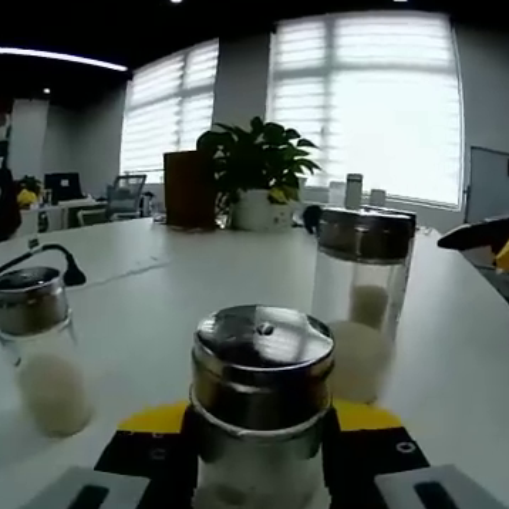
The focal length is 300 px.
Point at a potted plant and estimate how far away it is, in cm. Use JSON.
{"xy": [260, 161], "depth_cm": 82.9}
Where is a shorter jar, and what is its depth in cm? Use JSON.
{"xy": [364, 243], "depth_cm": 14.0}
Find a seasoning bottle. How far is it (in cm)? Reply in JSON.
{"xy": [260, 357], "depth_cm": 7.8}
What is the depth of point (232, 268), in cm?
48.7
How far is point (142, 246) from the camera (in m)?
0.613
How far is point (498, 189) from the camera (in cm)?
149.6
